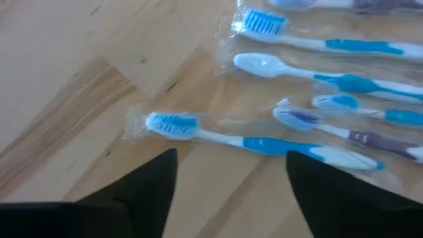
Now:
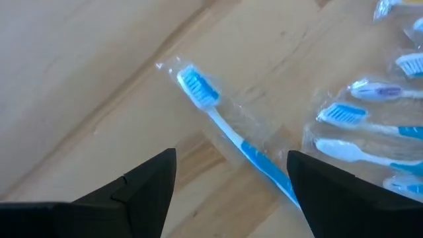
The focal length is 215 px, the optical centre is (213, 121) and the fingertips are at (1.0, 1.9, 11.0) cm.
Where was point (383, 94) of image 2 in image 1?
out of view
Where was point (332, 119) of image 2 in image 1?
[248, 30]
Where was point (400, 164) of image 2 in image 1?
[325, 76]
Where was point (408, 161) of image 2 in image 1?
[331, 73]
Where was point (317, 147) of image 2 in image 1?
[235, 63]
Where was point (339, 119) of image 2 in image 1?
[257, 28]
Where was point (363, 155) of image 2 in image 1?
[285, 69]
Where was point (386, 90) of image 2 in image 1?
out of view
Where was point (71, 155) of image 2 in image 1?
out of view
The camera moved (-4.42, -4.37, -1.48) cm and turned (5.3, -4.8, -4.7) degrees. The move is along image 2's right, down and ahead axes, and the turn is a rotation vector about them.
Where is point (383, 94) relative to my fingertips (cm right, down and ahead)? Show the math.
In image 1: out of view, so can't triangulate
Estimated depth ≈ 15.5 cm
Right of the camera ≈ 12.5 cm
Down from the camera ≈ -1.9 cm
Offset = (right, down, depth) - fingertips = (12.5, -1.9, 15.5) - (1.0, 1.9, 11.0) = (11.5, -3.8, 4.5) cm
If I closed now, would that point be between the fingertips? no
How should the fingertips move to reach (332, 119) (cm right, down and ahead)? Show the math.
In image 1: (248, 30)
Lens distortion: small
Corrected for the turn = (248, 30) rotated by (-5.3, 4.8, 4.7) degrees = (272, 55)
Shift in y = 55 - 119 = -64 px
Pixels from centre = 55 - 121 = -66 px
Depth = (focal length × move down - pixels from centre × move ahead) / shift = (215 × (-4.37) - (-66) × (-1.48)) / (-64) = (-939.55 - 97.68) / (-64) = -1037.23 / (-64) = 16.2 cm
Right of the camera = (x - centre x) × depth / focal length = (332 - 213) × 16.2 / 215 = 9.0 cm
Down from the camera = (y - centre y) × depth / focal length = (119 - 121) × 16.2 / 215 = -0.2 cm
Offset = (right, down, depth) - fingertips = (9.0, -0.2, 16.2) - (1.0, 1.9, 11.0) = (8.0, -2.1, 5.2) cm
If I closed now, would that point be between the fingertips? no
